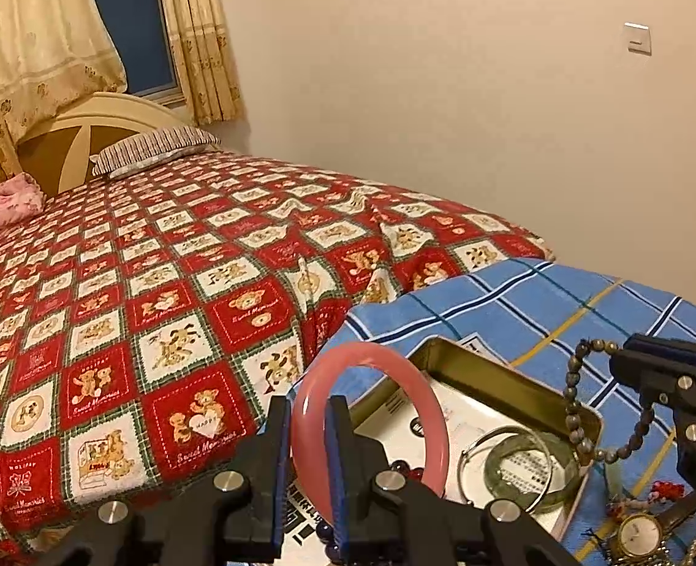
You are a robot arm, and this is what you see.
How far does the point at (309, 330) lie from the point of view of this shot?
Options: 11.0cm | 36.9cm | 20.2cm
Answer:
36.9cm
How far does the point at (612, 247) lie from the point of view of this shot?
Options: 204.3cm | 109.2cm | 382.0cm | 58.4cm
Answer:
109.2cm
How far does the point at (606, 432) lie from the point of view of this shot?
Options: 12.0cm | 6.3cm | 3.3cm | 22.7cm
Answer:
22.7cm
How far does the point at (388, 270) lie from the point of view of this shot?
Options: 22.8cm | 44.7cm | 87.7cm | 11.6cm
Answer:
44.7cm
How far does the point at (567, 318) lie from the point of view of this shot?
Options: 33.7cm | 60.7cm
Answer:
33.7cm
